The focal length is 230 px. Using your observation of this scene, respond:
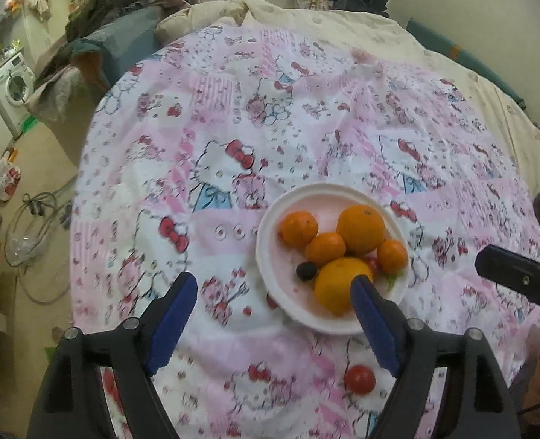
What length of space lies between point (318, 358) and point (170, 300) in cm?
19.9

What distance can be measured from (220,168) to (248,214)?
0.083m

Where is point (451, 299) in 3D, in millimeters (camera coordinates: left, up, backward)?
(-259, -117, -242)

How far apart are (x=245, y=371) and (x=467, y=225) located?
41.7 cm

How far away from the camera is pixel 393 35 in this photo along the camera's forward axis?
756 mm

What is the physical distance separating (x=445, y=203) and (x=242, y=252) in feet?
1.128

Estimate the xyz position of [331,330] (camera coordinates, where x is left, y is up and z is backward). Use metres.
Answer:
(-0.061, -0.112, -0.208)

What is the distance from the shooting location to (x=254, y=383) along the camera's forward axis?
7.63 inches

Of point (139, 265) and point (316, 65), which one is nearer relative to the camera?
point (139, 265)

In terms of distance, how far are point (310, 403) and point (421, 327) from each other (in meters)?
0.199

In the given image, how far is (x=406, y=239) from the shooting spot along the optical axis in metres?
0.286

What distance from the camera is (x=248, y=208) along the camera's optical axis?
0.292 meters

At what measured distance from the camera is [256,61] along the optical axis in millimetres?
442

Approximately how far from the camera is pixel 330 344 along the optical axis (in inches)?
8.89

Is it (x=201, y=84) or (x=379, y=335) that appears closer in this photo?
(x=379, y=335)

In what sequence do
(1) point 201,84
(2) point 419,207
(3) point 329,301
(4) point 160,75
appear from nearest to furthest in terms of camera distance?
(3) point 329,301, (2) point 419,207, (4) point 160,75, (1) point 201,84

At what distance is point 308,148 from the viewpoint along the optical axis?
0.345 m

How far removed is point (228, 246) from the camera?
0.860ft

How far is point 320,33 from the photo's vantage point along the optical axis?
695mm

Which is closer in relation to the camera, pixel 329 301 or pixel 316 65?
pixel 329 301

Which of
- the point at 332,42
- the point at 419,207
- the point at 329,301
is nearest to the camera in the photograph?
the point at 329,301

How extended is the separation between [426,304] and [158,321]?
11.85 inches

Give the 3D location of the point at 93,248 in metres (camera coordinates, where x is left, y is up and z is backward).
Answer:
(0.248, -0.042, -0.255)
